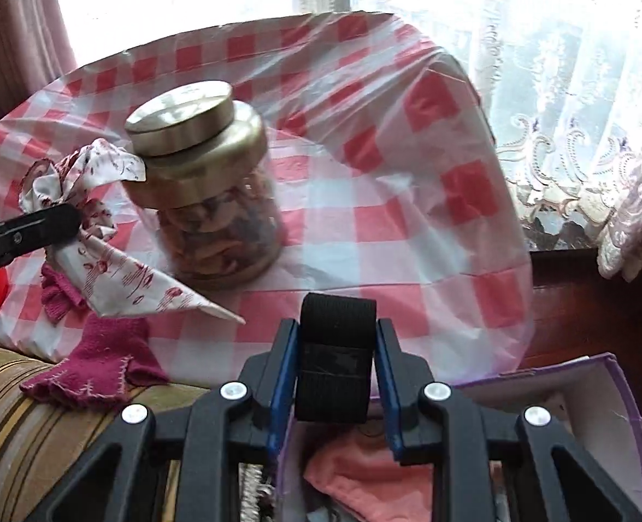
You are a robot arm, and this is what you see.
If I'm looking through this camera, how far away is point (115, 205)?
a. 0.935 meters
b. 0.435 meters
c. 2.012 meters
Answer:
b
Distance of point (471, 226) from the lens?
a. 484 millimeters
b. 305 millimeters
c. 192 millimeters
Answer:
b
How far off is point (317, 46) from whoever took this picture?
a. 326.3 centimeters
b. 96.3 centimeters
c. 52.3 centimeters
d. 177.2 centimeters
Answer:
c
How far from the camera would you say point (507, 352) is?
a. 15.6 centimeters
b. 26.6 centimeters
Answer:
b
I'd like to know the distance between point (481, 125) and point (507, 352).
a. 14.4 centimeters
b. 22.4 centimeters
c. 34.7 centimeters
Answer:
b
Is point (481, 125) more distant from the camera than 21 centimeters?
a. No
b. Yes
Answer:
b
